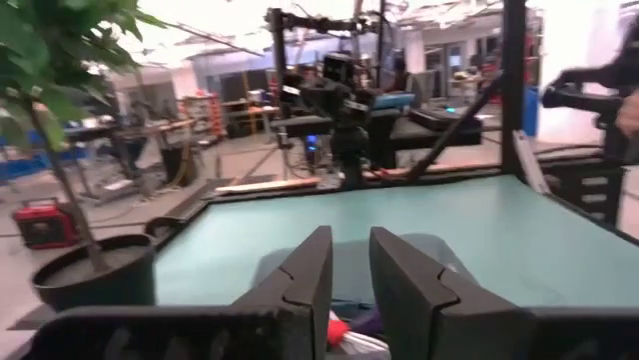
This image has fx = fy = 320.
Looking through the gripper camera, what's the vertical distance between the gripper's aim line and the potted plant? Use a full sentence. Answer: In the end effector's frame, the potted plant's up/down displacement from the approach line is 7.9 centimetres up.
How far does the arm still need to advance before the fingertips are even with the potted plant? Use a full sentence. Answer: The forward offset of the potted plant from the gripper's fingertips along the approach axis is 21.2 centimetres.
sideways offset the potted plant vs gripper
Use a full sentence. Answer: The lateral move that lines the hand up with the potted plant is 24.5 centimetres left.
